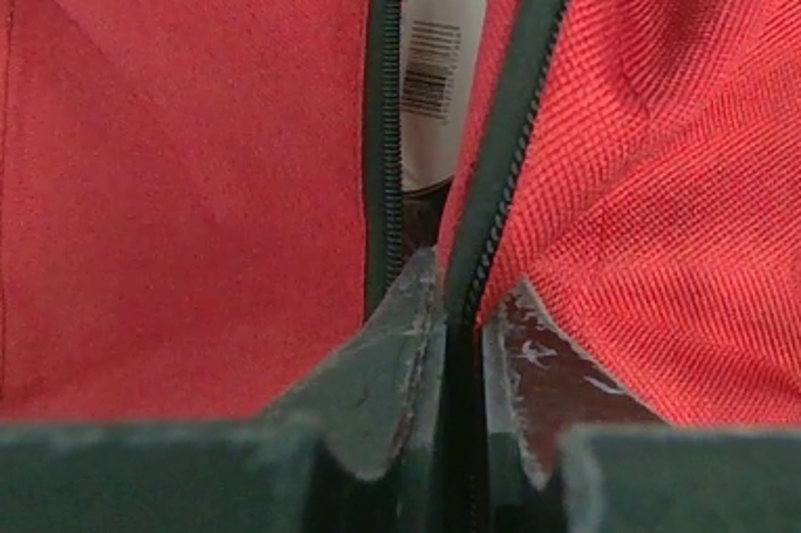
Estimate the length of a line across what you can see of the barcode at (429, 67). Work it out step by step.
True size ≈ 2.6 cm
Opposite edges: (421, 116), (437, 23)
Size in pixels = √((437 − 421)² + (116 − 23)²) = 94 px
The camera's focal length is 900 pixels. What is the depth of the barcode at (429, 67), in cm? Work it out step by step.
Distance = focal length × true size ÷ size in pixels = 900 × 2.6 ÷ 94 = 24.9 cm
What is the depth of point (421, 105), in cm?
24.8
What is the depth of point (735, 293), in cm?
15.6
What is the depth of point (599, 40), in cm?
12.1
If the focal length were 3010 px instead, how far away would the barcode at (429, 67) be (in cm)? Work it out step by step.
Distance = focal length × true size ÷ size in pixels = 3010 × 2.6 ÷ 94 = 83.3 cm
